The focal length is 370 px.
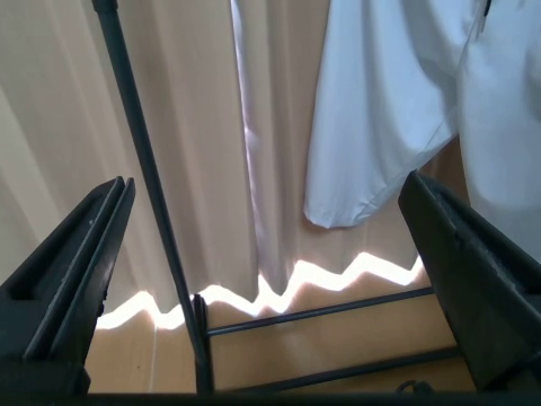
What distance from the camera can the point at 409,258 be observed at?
974mm

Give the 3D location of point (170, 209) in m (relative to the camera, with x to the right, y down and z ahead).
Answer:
(-0.220, 0.013, 0.780)

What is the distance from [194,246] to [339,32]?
0.56m

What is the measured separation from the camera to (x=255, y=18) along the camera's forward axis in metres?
0.56

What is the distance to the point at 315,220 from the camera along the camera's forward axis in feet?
2.57

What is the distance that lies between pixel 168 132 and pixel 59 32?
242 mm

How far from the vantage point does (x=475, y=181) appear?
0.61 meters

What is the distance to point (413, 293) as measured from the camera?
958mm

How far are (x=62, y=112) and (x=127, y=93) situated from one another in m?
0.25

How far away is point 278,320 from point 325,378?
175 millimetres

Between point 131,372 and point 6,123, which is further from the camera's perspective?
point 131,372

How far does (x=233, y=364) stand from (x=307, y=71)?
649 millimetres

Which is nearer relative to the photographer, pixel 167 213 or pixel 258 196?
pixel 167 213

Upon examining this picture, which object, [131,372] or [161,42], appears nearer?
[161,42]

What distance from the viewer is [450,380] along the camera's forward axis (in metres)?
0.79

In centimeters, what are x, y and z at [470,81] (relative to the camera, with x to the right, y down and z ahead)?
(28.9, -17.7, 55.3)

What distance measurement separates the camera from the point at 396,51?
0.59m

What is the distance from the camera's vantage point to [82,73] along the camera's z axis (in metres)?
0.56

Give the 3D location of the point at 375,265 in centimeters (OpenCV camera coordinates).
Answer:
(28.2, 17.0, 101.8)

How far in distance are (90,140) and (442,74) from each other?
0.61 metres

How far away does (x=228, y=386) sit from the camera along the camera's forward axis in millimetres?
800
